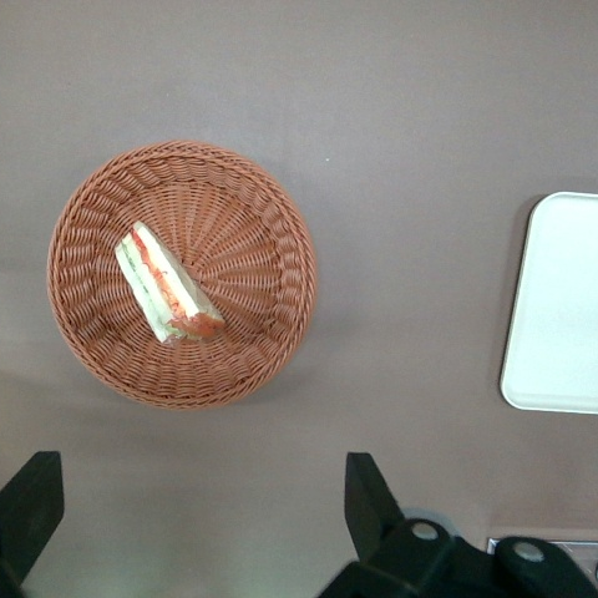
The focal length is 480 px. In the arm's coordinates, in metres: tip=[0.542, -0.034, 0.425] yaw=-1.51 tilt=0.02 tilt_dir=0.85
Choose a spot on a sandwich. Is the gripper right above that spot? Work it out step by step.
Sandwich: pixel (178, 310)
Where the gripper would land: (236, 297)
Error right in the image ≈ -0.052 m
Error up in the image ≈ 0.002 m
Image right, in the arm's axes = (cos(yaw), sin(yaw)) = (cos(-1.51), sin(-1.51)) = (0.061, -0.998)
Image up, in the arm's axes = (-sin(yaw), cos(yaw)) = (0.998, 0.061)
Move = error right · image right + error up · image up = -0.052 · (0.061, -0.998) + 0.002 · (0.998, 0.061) = (-0.001, 0.052) m
Target = tip + move = (0.542, -0.034) + (-0.001, 0.052) = (0.541, 0.018) m
Distance to move = √((-0.001)² + 0.052²) = 0.052 m
Lined up (within 0.02 m)? 0.052 ≥ 0.02, so no
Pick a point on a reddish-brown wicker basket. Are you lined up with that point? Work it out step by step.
Reddish-brown wicker basket: pixel (236, 231)
Where the gripper would land: (236, 297)
Error right in the image ≈ 0.001 m
Error up in the image ≈ 0.077 m
Image right, in the arm's axes = (cos(yaw), sin(yaw)) = (cos(-1.51), sin(-1.51)) = (0.061, -0.998)
Image up, in the arm's axes = (-sin(yaw), cos(yaw)) = (0.998, 0.061)
Move = error right · image right + error up · image up = 0.001 · (0.061, -0.998) + 0.077 · (0.998, 0.061) = (0.077, 0.004) m
Target = tip + move = (0.542, -0.034) + (0.077, 0.004) = (0.619, -0.030) m
Distance to move = √(0.077² + 0.004²) = 0.077 m
Lined up (within 0.02 m)? 0.077 ≥ 0.02, so no
